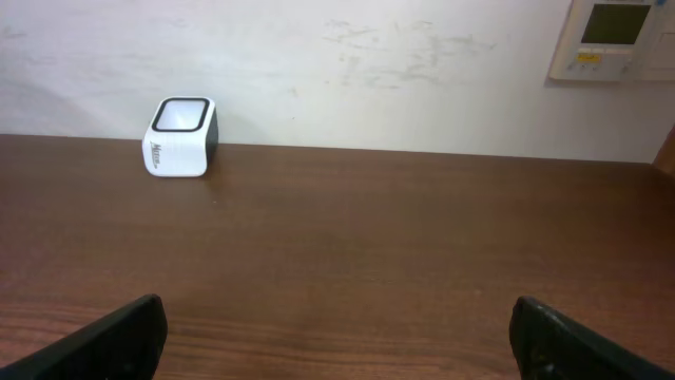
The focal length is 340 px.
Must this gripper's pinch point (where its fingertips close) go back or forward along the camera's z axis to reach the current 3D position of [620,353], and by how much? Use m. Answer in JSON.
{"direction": "back", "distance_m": 0.031}

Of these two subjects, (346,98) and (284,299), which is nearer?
(284,299)

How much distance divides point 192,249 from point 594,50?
667 mm

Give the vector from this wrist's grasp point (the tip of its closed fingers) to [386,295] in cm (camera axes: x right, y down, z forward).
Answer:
(5.0, 6.7, 23.3)

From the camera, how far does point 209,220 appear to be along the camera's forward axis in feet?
1.386

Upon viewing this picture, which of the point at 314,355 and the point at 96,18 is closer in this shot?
the point at 314,355

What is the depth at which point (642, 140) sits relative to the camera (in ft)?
2.044

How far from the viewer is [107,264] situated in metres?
0.347

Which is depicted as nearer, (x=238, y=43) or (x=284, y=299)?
(x=284, y=299)

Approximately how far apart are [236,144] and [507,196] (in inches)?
18.47

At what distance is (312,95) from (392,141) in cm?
16.9

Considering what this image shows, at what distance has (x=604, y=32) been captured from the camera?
0.533 m

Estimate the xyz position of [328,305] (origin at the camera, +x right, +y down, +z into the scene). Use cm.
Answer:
(-0.5, 10.7, 31.3)

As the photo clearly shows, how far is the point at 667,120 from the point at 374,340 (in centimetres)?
69.0

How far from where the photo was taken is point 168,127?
0.509m

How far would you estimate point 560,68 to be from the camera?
0.562 m

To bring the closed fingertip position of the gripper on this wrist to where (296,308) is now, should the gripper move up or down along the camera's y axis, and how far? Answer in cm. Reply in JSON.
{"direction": "down", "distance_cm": 7.3}

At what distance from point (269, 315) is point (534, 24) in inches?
22.51

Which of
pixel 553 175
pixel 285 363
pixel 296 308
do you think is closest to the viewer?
pixel 285 363

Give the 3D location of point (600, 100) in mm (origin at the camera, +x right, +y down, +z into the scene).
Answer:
(463, -153, 589)

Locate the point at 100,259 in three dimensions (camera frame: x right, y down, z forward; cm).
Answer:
(-24.3, 7.3, 35.2)

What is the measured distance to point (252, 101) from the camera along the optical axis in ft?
1.982

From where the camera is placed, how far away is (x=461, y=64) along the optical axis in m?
0.565

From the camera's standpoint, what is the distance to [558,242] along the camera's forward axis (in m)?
0.414

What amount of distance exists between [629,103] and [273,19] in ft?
2.046

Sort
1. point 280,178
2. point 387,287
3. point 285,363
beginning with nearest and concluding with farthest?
point 285,363 < point 387,287 < point 280,178

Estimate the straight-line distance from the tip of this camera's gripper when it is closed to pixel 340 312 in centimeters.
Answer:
22.5
